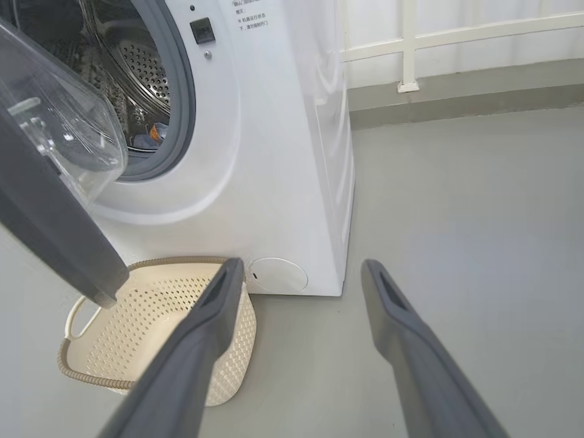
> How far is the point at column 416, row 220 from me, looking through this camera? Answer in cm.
62.0 cm.
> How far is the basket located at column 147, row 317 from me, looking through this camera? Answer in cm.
57.3 cm.
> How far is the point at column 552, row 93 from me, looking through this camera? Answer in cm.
78.7 cm.
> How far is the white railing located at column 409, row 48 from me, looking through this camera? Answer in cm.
87.9 cm.
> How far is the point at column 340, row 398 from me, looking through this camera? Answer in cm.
39.4 cm.
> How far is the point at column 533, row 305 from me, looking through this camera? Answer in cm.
42.6 cm.
